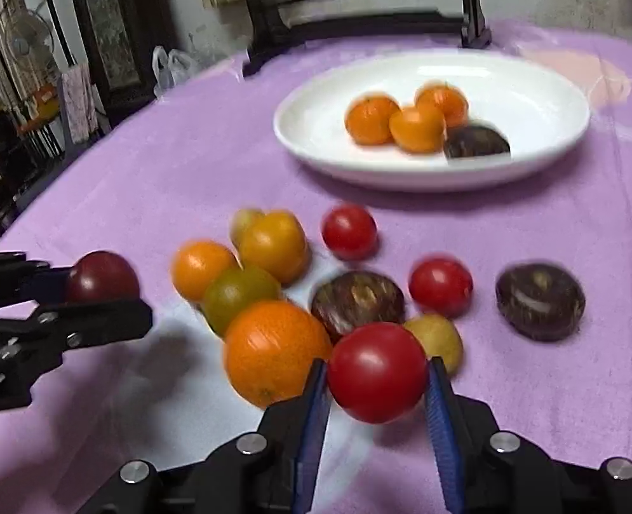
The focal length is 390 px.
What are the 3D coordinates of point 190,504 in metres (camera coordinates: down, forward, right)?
(0.048, 0.064, -0.027)

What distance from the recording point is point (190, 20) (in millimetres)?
1404

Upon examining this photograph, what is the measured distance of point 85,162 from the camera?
46.5cm

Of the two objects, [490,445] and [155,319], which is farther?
[155,319]

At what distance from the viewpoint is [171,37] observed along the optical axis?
1435 millimetres

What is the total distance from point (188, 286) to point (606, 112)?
359 millimetres

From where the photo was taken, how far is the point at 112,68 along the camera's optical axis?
153.4cm

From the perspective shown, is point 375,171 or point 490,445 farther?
point 375,171

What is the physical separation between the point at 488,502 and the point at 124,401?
0.624ft

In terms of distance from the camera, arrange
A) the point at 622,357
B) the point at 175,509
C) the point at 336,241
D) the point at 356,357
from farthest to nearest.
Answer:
the point at 336,241 > the point at 622,357 > the point at 356,357 > the point at 175,509

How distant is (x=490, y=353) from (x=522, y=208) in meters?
0.106

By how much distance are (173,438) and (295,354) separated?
8.3cm

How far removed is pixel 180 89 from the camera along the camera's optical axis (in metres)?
0.567

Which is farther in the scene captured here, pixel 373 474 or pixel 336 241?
pixel 336 241

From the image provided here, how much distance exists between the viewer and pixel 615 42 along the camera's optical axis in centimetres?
36.4

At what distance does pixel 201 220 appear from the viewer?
28.7 centimetres

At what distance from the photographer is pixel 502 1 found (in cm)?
81.2

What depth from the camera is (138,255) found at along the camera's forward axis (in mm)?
280

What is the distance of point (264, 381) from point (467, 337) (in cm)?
9.0

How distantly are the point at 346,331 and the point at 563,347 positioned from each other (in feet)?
0.317

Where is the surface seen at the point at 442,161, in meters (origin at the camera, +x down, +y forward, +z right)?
(-0.067, 0.253, 0.085)

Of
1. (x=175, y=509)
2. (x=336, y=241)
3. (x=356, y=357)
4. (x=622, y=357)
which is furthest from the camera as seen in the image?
(x=336, y=241)

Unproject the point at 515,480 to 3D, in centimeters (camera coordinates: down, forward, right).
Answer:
(4.2, 5.7, 3.5)
